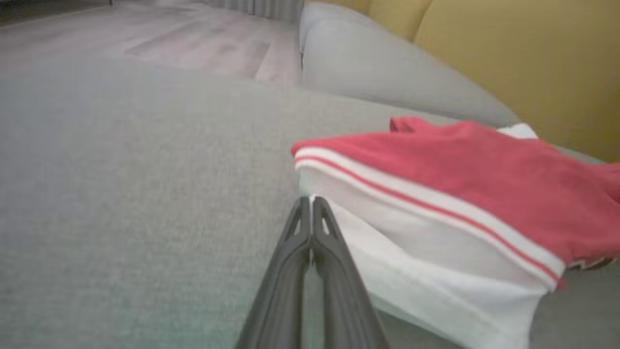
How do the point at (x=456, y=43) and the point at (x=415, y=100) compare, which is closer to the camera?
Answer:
The point at (x=415, y=100).
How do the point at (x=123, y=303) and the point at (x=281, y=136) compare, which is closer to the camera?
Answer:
The point at (x=123, y=303).
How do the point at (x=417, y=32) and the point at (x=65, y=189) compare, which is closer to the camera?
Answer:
The point at (x=65, y=189).
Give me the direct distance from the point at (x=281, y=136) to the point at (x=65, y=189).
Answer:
14.8 centimeters.
